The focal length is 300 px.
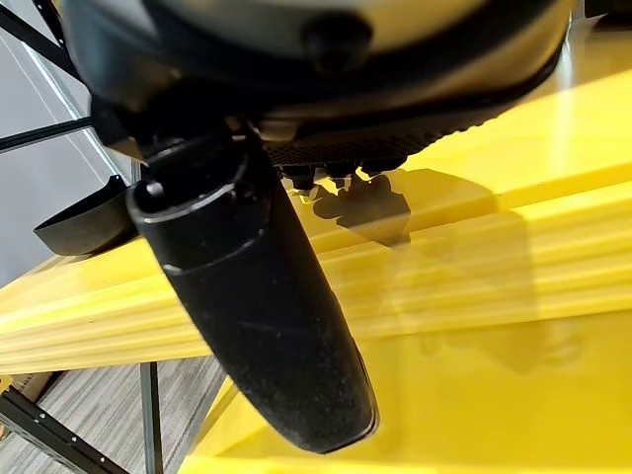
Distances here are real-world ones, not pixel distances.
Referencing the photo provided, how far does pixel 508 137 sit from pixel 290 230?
12.0cm

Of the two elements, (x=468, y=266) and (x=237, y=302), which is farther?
(x=468, y=266)

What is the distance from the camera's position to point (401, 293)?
104 mm

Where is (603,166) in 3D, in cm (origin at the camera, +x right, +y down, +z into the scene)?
(8.6, -2.3, 8.8)

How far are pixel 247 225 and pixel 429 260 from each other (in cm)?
6.7

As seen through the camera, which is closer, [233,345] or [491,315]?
[233,345]

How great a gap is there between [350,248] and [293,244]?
5.3 centimetres

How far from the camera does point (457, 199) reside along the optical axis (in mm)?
101

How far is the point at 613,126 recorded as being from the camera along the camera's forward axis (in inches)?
4.12

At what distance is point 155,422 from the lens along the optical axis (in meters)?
0.697

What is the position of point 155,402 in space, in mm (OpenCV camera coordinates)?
(-368, 364, 691)

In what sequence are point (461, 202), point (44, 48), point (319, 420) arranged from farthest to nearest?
point (44, 48) > point (461, 202) > point (319, 420)

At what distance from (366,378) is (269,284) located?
0.133ft

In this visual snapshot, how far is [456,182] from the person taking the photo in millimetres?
111

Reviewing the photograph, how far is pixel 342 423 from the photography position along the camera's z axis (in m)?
0.076

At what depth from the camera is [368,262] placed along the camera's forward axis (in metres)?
0.106

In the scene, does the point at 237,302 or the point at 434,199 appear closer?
the point at 237,302

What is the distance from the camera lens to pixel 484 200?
0.318 feet

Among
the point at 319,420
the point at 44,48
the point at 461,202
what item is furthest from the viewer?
the point at 44,48

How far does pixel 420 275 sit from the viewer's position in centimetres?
10.1

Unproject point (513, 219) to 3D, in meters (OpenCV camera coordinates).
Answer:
(0.058, -0.007, 0.087)

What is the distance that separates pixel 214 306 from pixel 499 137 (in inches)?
5.48

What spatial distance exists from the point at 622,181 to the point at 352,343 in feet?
0.295
